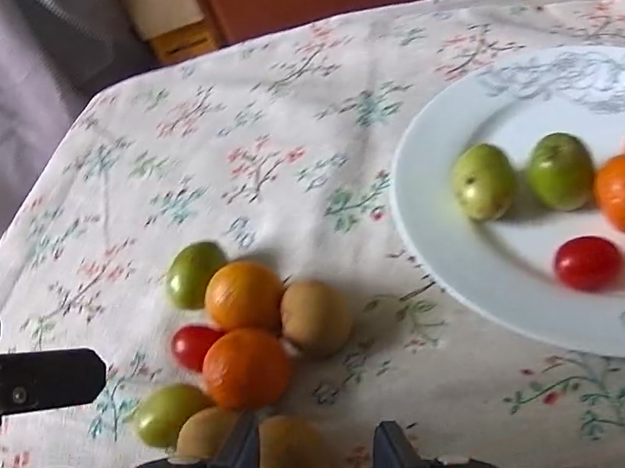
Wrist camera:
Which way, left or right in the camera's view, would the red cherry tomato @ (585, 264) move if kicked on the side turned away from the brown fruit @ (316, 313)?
left
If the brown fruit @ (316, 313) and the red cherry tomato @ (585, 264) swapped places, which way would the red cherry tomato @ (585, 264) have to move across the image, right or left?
left
